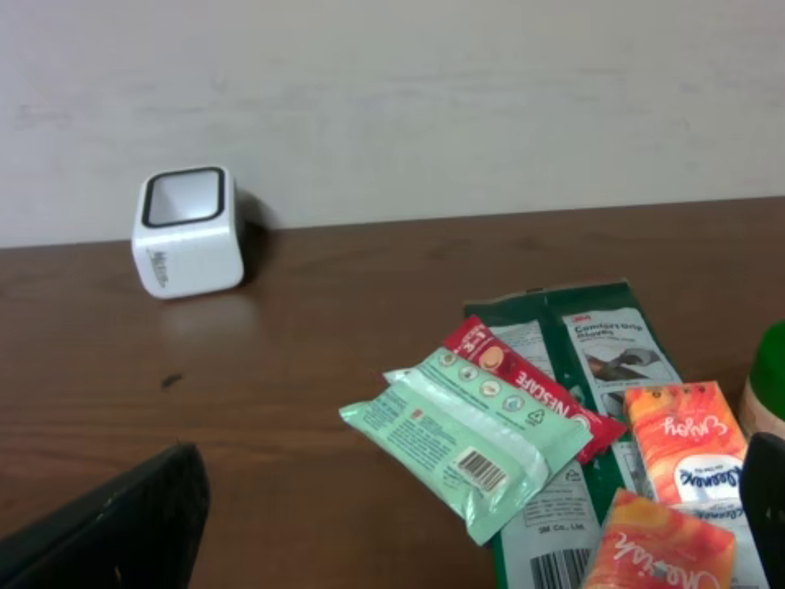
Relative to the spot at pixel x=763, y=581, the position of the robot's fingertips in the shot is higher.
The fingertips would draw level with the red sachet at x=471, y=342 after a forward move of 261 millimetres.
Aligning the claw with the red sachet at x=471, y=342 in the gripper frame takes 3 millimetres right and 120 millimetres down.
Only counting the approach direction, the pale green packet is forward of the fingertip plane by 162 millimetres.
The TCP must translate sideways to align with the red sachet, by 3 millimetres right.
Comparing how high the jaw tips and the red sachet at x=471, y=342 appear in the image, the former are lower.
